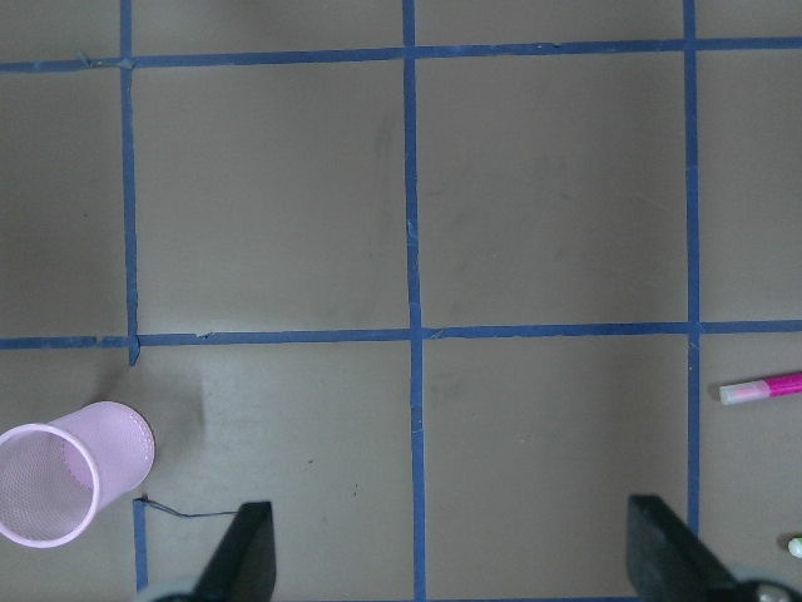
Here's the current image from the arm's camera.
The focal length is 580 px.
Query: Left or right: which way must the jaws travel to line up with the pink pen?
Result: right
